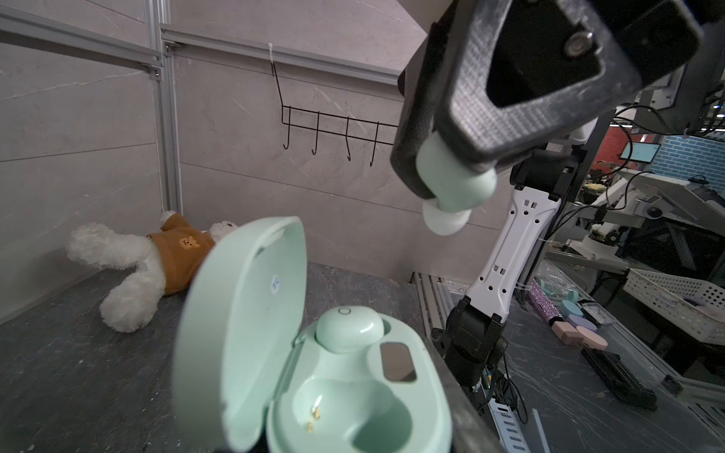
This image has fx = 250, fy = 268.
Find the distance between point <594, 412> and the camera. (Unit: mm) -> 451
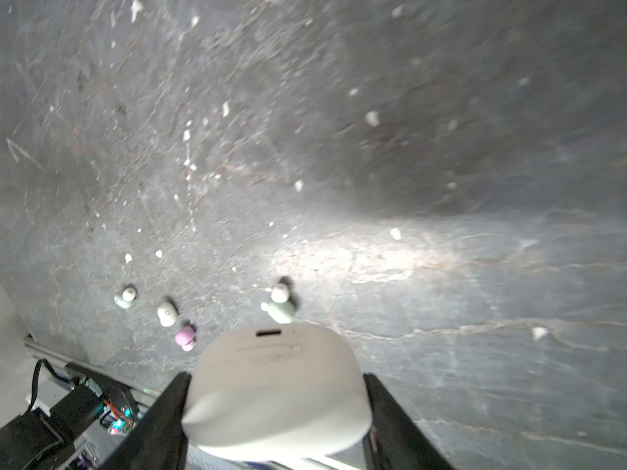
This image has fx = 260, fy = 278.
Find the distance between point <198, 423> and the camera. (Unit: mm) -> 71
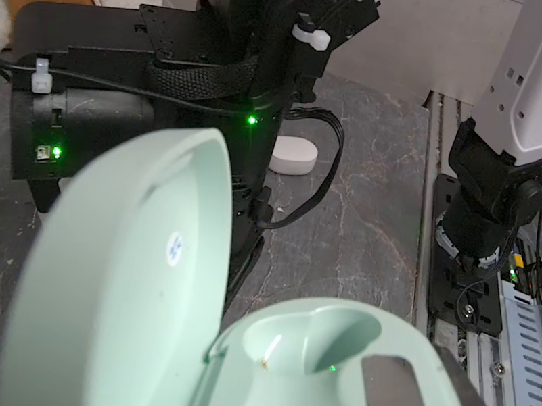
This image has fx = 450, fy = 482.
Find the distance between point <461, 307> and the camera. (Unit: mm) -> 432
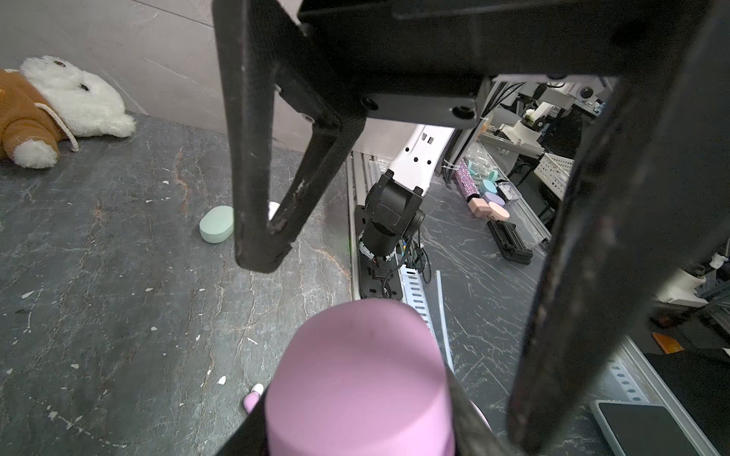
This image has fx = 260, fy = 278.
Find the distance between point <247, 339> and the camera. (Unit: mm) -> 312
